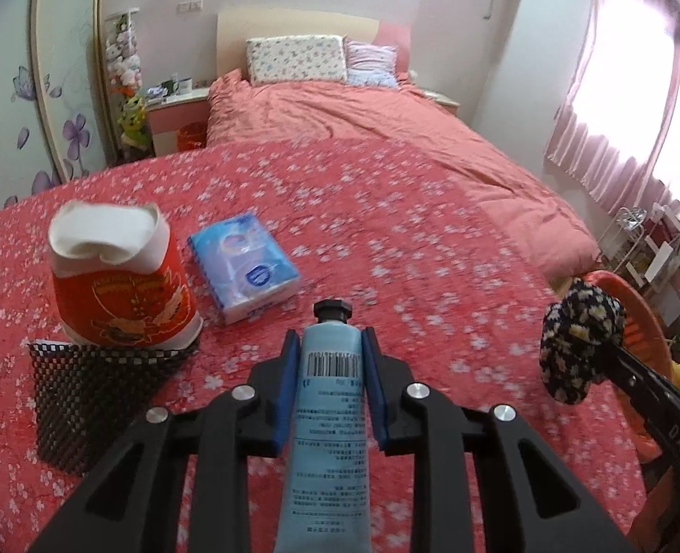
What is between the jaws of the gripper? The gripper is holding a light blue tube with a black cap.
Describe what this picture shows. A bedroom is seen past a table with a floral cover, on which there are a crushed paper cup, a small soft pack and a black mesh item, with a gripper in the foreground.
How much extra distance from the camera does the red flowered cover at (380, 226) have compared with the crushed red paper cup at (118, 282) in millimeters? About 160 mm
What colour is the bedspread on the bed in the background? The bedspread is pink.
